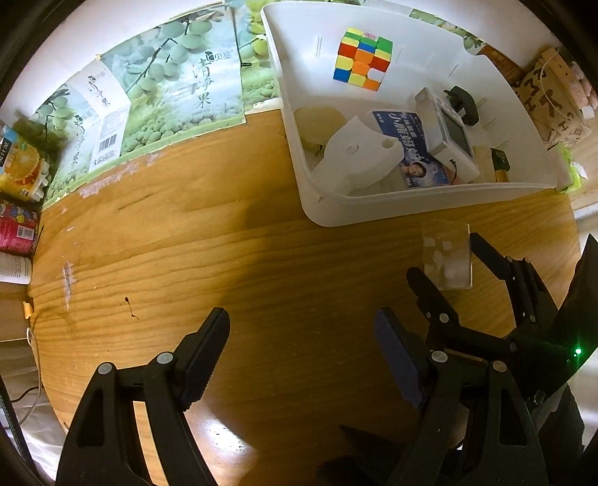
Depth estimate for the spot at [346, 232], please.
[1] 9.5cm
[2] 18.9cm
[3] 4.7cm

[2]

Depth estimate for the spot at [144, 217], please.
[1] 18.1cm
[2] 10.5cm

[1]

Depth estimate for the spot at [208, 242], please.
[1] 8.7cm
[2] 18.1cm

[2]

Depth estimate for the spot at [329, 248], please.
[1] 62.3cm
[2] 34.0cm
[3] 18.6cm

[3]

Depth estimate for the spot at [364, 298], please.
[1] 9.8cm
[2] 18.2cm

[2]

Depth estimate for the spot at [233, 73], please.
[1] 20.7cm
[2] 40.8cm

[1]

